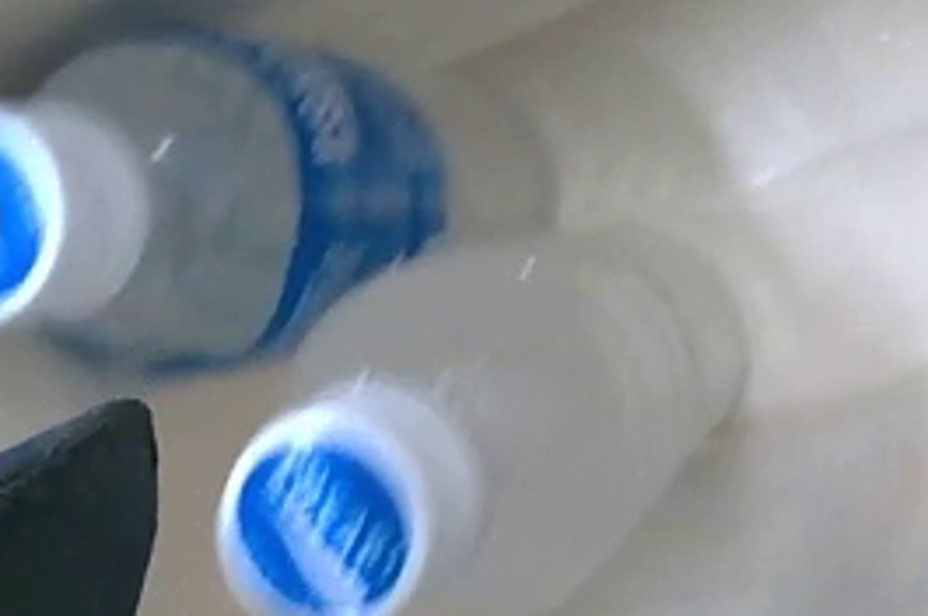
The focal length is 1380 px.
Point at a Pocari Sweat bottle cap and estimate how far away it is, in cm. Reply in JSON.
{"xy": [358, 495], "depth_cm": 17.7}
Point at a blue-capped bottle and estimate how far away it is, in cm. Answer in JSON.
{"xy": [187, 197], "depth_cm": 21.6}
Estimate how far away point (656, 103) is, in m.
0.372
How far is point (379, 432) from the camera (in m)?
0.180
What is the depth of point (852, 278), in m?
0.363
